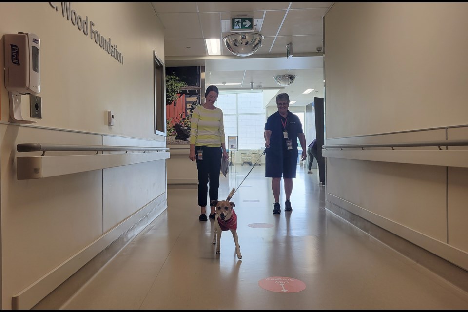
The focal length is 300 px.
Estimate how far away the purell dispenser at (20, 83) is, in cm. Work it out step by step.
Edge pixels: (22, 31), (21, 123)
Real span ≈ 38.7 cm
Apparent span = √((22 - 21)² + (123 - 31)²) = 92 px
Depth = focal length × real span / apparent span = 300 × 38.7 / 92 = 126.2 cm
